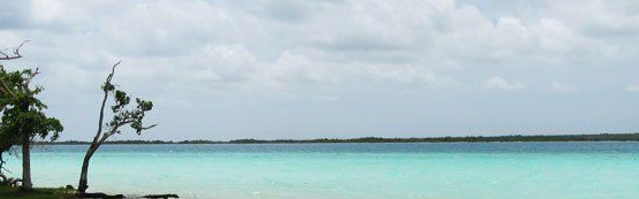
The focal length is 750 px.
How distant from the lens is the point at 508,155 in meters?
73.1

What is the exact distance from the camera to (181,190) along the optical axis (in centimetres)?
2923

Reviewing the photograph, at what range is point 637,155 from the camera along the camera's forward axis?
66496 millimetres

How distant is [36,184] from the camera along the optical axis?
33.4 metres

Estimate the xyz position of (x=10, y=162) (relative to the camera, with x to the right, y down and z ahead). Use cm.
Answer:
(-3163, 647, 7457)

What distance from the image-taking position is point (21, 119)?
66.9 ft

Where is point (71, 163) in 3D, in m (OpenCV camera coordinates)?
(-21.70, 5.64, 64.10)

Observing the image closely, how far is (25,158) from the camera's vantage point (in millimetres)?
21306

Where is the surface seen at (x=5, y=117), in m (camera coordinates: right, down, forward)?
(-9.05, 0.52, 20.96)

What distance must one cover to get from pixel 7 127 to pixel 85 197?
10.4ft

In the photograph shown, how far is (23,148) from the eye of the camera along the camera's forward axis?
2134 centimetres

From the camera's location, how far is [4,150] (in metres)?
23.5

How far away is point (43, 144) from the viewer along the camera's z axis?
2419cm
